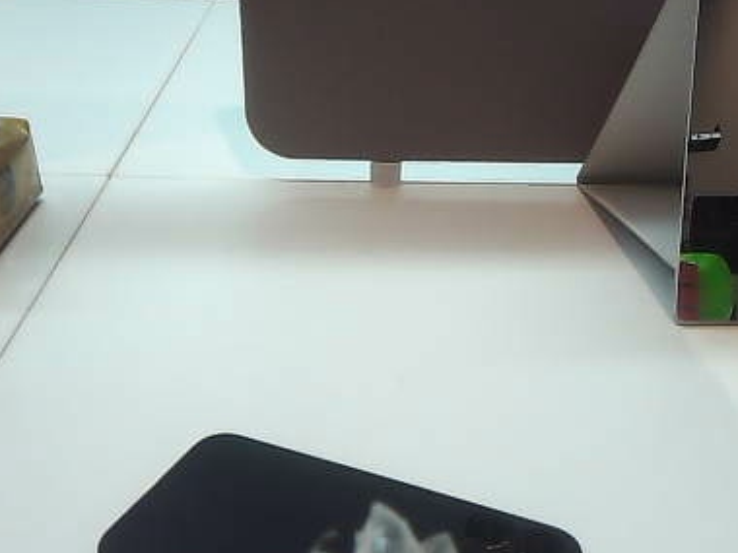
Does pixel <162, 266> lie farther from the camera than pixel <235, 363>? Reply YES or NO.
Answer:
YES
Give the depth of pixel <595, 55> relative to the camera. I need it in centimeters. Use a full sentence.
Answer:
The range from the camera to pixel <595, 55> is 60.6 cm.
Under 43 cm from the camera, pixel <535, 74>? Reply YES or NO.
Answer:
NO
